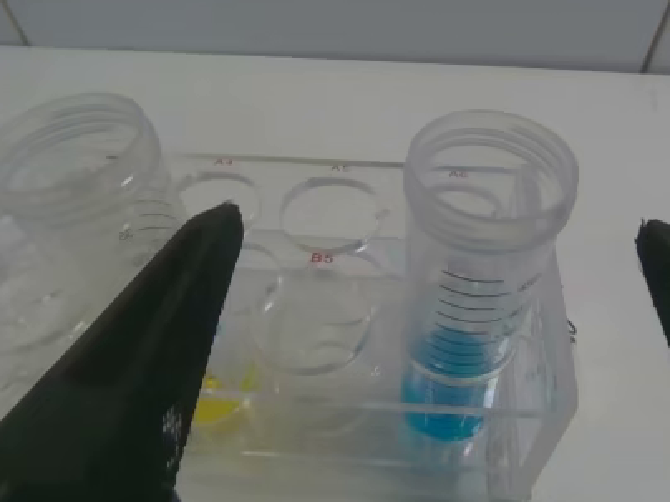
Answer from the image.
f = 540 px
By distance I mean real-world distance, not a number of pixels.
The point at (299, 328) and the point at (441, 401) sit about 47 millimetres from each other.
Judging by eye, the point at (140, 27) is 355 millimetres from the camera.
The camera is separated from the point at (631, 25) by 300 millimetres.
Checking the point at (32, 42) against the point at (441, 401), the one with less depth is the point at (441, 401).
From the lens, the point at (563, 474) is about 173 millimetres away.
